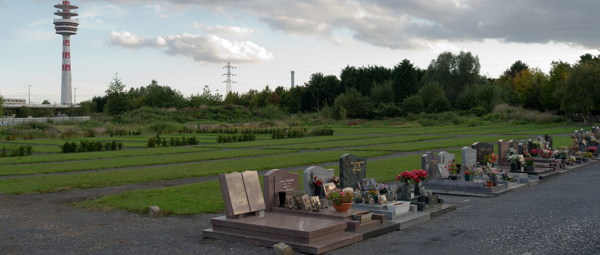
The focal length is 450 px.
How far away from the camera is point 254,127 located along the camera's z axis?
185 feet

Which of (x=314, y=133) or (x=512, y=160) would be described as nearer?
(x=512, y=160)

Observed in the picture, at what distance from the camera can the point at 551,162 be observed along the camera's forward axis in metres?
18.0

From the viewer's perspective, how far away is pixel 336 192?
924cm

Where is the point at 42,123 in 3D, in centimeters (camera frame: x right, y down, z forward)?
(-3212, -47, 5561)

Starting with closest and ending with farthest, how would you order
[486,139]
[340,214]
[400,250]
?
[400,250], [340,214], [486,139]

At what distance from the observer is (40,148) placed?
32157mm

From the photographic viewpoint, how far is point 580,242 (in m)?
7.72

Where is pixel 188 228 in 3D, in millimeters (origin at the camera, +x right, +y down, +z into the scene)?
(-2300, 2077, 9188)

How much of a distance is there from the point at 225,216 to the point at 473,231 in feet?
16.0

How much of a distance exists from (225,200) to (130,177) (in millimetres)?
9073

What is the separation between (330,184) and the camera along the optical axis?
10792 mm

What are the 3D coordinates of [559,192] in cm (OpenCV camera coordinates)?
(750, 189, 1295)

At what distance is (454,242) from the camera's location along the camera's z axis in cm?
790

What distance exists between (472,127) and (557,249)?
2009 inches

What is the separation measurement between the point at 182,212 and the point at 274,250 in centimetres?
408

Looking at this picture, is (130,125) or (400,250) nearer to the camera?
(400,250)

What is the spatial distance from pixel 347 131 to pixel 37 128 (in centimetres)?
3711

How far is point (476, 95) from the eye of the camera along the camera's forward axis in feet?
252

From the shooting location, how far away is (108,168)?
787 inches

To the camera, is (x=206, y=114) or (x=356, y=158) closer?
(x=356, y=158)

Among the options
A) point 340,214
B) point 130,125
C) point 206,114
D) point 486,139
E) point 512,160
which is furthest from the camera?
point 206,114

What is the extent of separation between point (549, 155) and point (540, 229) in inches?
465
